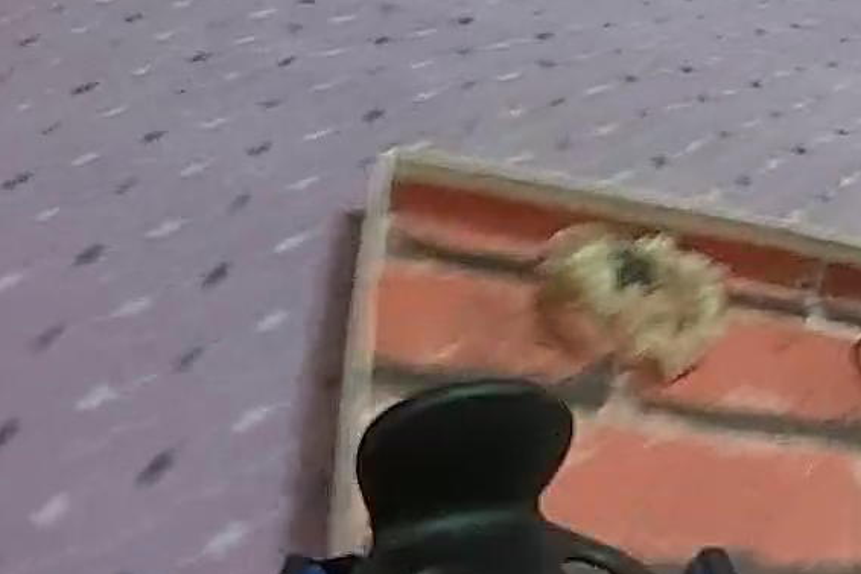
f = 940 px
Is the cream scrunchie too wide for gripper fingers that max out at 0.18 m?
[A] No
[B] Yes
A
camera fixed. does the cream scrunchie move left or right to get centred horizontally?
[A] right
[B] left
B
